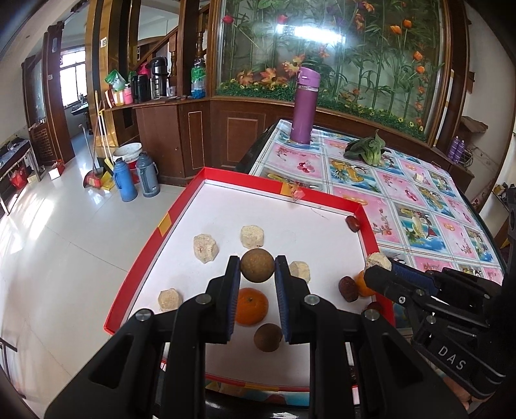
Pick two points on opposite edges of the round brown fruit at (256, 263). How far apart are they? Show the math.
True span ≈ 2.0 cm
Opposite edges: (255, 248), (259, 282)
Span in the image = sqrt((259 - 255)^2 + (282 - 248)^2) = 34 px
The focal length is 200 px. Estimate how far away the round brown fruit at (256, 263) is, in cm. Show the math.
Distance = focal length * true span / span in the image = 200 * 2.0 / 34 = 11.8 cm
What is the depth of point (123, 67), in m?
1.16
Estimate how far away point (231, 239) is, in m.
0.24
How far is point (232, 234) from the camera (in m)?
0.24
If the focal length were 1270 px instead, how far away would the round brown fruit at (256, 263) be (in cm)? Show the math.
Distance = focal length * true span / span in the image = 1270 * 2.0 / 34 = 74.7 cm
